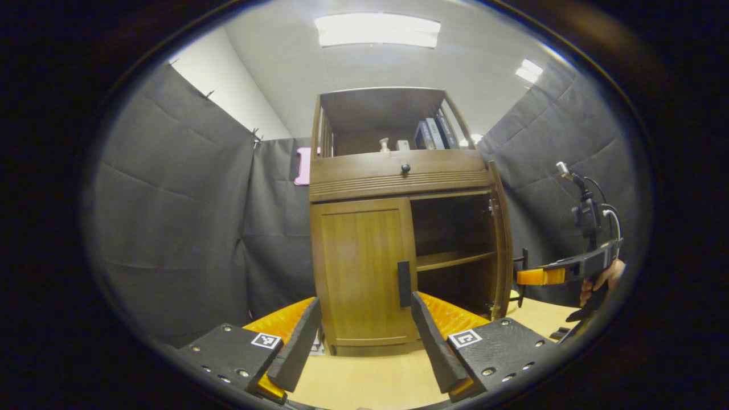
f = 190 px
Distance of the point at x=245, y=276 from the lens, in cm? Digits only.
91.0
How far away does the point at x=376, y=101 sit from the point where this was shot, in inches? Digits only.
31.4
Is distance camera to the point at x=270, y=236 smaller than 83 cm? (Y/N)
N
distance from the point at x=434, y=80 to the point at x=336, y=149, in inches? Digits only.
80.9
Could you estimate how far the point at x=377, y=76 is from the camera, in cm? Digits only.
177.6
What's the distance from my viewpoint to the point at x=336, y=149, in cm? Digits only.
104.6
